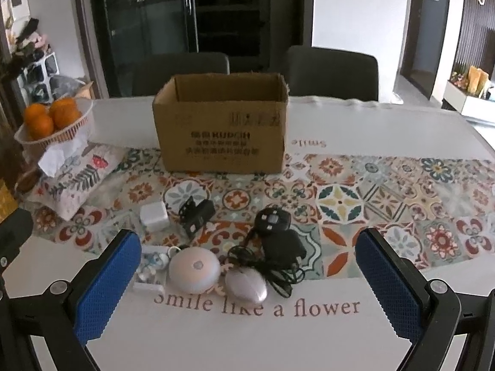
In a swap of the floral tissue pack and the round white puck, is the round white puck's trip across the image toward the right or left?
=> left
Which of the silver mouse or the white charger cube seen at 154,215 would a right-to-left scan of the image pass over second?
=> the white charger cube
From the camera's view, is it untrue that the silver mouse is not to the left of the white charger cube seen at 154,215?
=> no
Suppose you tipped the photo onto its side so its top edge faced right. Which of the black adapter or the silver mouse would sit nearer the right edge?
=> the black adapter
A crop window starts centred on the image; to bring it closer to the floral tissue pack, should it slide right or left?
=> left
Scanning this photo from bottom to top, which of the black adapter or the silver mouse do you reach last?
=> the black adapter
